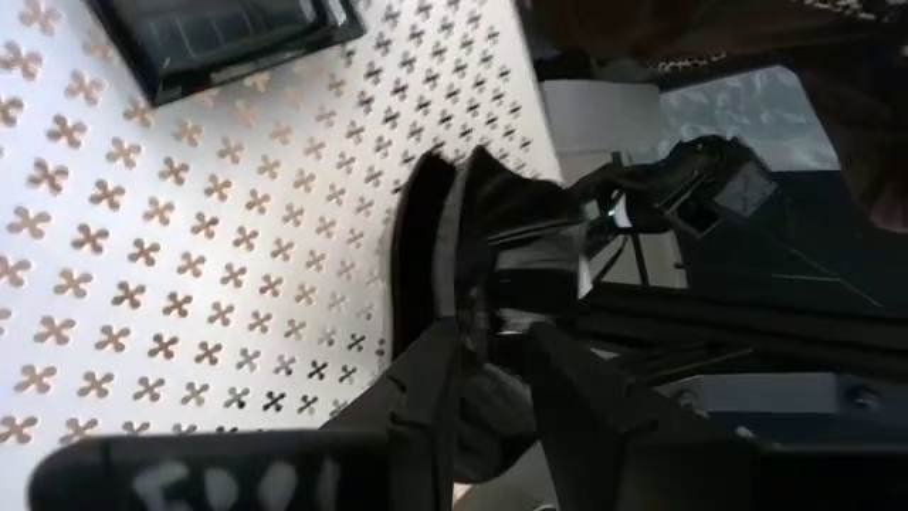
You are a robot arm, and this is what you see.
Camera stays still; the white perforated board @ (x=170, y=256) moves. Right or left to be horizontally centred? Right.
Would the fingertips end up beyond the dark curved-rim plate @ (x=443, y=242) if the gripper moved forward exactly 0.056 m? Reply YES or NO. YES.
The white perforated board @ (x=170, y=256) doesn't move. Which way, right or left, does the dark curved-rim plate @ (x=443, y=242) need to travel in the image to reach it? Left.
